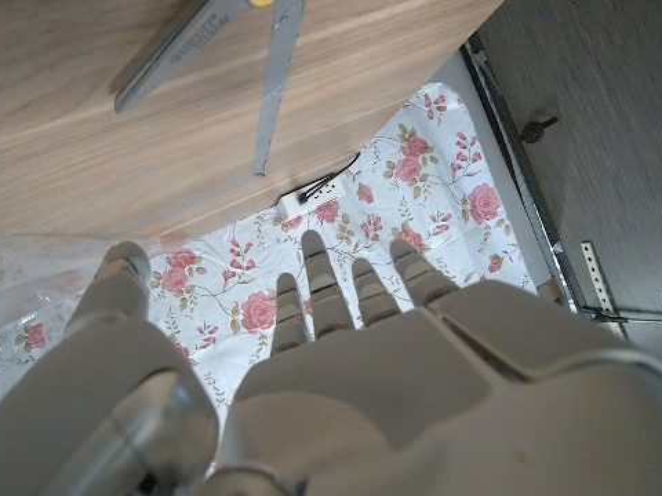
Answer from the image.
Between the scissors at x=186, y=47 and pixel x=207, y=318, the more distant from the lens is pixel x=207, y=318.
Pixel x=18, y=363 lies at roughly 54cm from the camera.
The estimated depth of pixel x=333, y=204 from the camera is 73cm.
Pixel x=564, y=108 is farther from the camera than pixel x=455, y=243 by 61cm.
